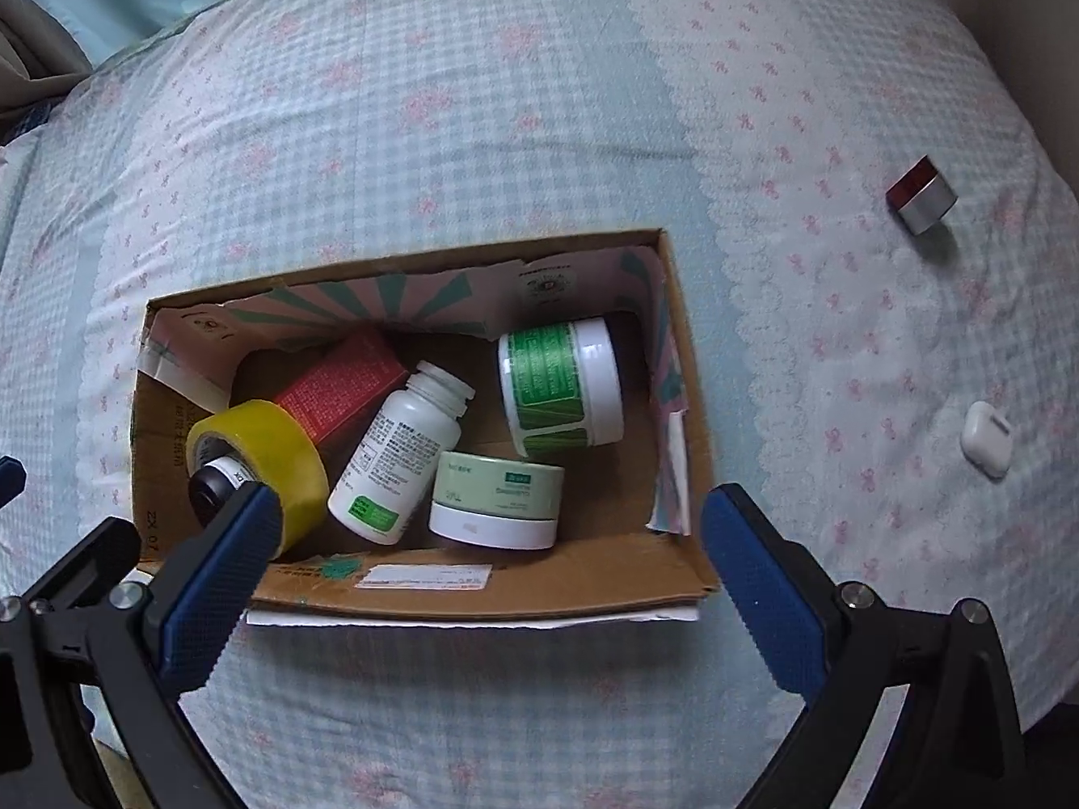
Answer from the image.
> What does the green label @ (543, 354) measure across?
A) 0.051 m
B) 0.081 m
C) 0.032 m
C
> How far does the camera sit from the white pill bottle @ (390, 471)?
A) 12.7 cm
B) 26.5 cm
B
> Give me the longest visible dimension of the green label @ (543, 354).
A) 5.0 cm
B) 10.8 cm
A
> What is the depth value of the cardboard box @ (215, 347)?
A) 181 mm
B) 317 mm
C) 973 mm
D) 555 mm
B
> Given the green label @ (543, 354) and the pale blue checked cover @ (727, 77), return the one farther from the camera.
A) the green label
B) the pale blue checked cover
B
